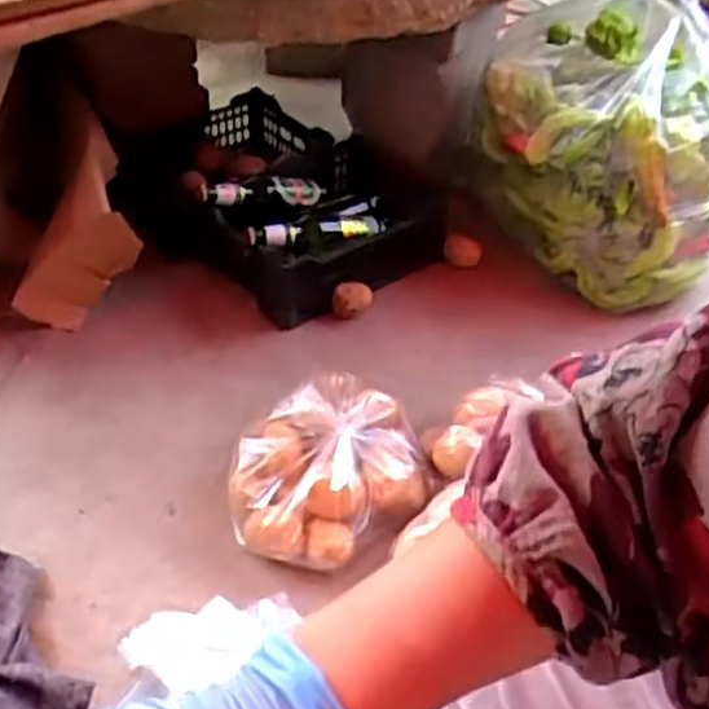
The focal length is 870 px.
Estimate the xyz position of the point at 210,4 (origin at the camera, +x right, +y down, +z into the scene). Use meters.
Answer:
(-0.168, -0.407, 1.010)

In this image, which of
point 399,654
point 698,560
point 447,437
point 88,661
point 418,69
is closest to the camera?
point 399,654

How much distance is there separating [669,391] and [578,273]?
3.061 feet

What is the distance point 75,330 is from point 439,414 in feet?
1.698

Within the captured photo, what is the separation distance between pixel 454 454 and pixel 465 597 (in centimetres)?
68.9

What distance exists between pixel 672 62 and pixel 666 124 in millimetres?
105

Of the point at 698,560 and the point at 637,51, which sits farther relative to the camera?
the point at 637,51

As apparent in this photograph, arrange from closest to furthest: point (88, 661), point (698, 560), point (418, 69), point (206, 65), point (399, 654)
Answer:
1. point (399, 654)
2. point (698, 560)
3. point (88, 661)
4. point (418, 69)
5. point (206, 65)

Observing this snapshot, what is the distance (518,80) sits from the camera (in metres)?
1.134

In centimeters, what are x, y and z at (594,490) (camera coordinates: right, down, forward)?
(9.9, 5.6, 36.1)

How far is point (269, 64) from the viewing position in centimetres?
145.0

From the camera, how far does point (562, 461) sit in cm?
37.0

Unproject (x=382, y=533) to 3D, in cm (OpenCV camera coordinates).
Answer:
(3.2, 20.3, 99.5)

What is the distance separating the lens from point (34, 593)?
0.946 m

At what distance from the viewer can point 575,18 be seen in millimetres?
1181

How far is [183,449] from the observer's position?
1097mm

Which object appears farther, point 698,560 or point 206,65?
point 206,65

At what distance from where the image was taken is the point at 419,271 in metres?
1.309

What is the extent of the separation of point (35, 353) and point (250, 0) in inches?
21.48

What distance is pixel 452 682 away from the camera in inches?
13.40

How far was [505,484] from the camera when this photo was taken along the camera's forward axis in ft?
1.178

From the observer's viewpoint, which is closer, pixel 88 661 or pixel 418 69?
pixel 88 661

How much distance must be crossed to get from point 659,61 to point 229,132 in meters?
0.647
